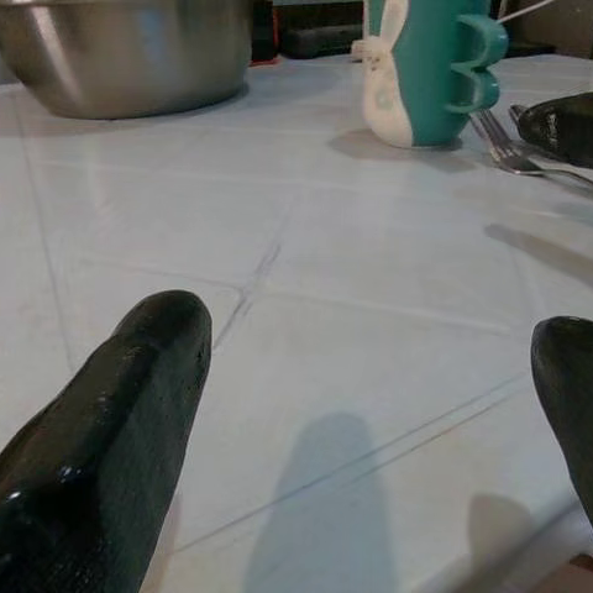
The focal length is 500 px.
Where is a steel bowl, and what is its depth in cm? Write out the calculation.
Pixel: (94, 58)
Opposite edges: (4, 59), (248, 59)
Span in pixels = 248 - 4 = 244 px
True span ≈ 21.1 cm
Depth = focal length * true span / span in pixels = 500 * 21.1 / 244 = 43.2 cm
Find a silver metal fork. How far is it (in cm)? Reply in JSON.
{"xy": [507, 155], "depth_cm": 31.8}
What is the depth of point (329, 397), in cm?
15.2
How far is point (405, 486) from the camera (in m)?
0.126
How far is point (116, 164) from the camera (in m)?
0.339
